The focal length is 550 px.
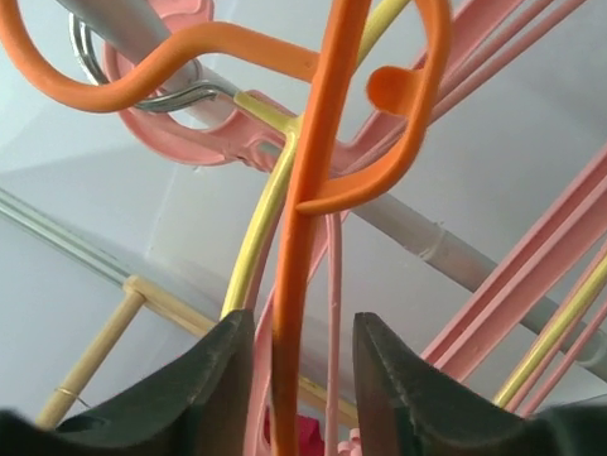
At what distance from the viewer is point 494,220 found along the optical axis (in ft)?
1.769

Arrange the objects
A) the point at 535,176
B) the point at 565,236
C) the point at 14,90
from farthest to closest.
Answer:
the point at 14,90, the point at 535,176, the point at 565,236

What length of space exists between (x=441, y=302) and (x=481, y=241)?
0.123 m

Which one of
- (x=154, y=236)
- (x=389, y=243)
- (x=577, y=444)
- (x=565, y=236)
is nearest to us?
(x=577, y=444)

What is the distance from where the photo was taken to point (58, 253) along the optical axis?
3.083 ft

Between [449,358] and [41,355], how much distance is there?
0.767 meters

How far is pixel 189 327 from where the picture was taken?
2.697 feet

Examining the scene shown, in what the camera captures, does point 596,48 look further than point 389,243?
No

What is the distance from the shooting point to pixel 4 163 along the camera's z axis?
86.5cm

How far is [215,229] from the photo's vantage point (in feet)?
2.482

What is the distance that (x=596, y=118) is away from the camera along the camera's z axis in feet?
1.393

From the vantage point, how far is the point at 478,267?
11.73 inches

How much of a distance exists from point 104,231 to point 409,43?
2.044ft

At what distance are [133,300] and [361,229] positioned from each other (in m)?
0.378

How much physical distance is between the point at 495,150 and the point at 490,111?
0.130 ft

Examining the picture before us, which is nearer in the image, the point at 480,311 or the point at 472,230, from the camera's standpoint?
the point at 480,311

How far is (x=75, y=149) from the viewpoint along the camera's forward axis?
2.487ft

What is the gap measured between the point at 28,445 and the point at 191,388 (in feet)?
0.169

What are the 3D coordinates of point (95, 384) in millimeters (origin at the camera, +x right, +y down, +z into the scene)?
(-326, 245, 844)

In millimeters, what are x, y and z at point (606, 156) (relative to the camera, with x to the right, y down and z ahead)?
(143, -34, 256)

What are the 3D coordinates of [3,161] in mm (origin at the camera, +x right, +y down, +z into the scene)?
(-468, -104, 859)

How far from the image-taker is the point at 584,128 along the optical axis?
0.435 m

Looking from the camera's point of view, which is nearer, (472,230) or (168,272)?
(472,230)
